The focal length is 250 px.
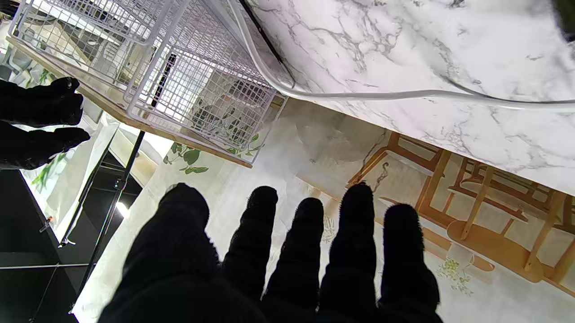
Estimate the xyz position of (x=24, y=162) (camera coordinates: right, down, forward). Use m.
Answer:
(-0.237, -0.009, 0.222)

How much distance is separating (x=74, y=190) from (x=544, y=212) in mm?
1937

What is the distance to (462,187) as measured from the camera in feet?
1.882

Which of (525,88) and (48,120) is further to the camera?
(48,120)

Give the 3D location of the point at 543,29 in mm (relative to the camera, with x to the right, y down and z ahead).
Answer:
(153, -83, 140)

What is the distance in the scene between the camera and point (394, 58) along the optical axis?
0.789 feet

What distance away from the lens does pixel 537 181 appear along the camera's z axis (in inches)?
12.40

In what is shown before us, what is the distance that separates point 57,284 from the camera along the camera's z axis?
2.905m

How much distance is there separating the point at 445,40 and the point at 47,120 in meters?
0.366

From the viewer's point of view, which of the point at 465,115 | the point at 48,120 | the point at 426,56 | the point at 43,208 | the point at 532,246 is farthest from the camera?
the point at 43,208

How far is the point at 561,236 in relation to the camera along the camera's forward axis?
489 mm

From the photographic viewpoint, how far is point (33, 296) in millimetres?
2899

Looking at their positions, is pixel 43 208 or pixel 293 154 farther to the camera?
pixel 43 208

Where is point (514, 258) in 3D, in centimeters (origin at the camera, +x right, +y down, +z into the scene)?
(47.8, 17.8, 49.7)

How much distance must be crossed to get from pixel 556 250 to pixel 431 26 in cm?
59.9

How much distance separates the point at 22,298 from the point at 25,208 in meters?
1.075

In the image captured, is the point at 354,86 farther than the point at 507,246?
No

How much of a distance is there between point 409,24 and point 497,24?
0.057 metres

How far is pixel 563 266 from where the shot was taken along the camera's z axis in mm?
470

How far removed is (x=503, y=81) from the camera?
19.3 centimetres

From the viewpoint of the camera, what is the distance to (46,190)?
1508mm

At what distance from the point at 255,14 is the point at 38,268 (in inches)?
161.39

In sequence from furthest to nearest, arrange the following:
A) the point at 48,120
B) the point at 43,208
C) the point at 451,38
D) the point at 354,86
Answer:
1. the point at 43,208
2. the point at 354,86
3. the point at 48,120
4. the point at 451,38
